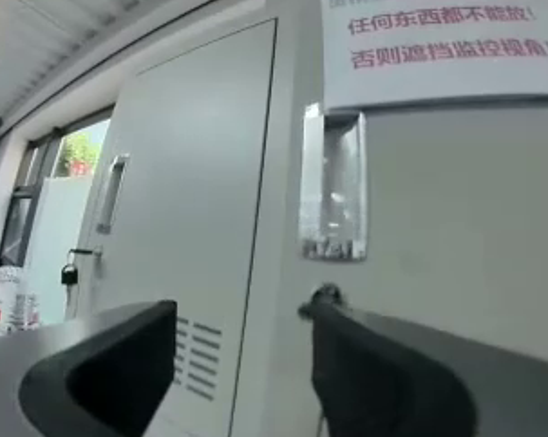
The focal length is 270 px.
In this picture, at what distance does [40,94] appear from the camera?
1856 mm

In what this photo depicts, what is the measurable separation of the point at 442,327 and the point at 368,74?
0.170 m

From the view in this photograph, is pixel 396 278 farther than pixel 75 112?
No

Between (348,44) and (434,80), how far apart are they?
7.5 cm

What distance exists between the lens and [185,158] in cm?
27.2

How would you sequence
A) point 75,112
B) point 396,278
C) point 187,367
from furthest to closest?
1. point 75,112
2. point 187,367
3. point 396,278

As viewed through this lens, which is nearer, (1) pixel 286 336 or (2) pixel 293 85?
(1) pixel 286 336

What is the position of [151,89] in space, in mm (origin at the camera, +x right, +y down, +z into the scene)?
(-175, -182, 336)

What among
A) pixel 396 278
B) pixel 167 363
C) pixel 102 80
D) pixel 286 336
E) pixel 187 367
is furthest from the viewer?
pixel 102 80

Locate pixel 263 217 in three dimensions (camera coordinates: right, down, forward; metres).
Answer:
(-0.009, -0.001, 0.219)

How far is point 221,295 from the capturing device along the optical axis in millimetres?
222

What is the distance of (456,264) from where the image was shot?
0.473 feet

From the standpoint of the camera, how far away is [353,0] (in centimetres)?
19.8

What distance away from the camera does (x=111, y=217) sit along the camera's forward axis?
0.311 metres

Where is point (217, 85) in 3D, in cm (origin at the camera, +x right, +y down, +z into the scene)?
(-6.1, -14.7, 27.4)

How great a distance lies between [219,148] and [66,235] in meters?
2.313

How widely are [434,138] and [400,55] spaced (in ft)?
0.230

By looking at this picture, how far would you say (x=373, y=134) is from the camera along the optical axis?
17.3 centimetres

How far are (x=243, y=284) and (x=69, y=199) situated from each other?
2430 millimetres

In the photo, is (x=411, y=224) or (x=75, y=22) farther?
(x=75, y=22)

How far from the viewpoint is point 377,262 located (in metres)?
0.161

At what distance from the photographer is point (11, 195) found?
2.657m

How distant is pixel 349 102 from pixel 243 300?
0.168 m
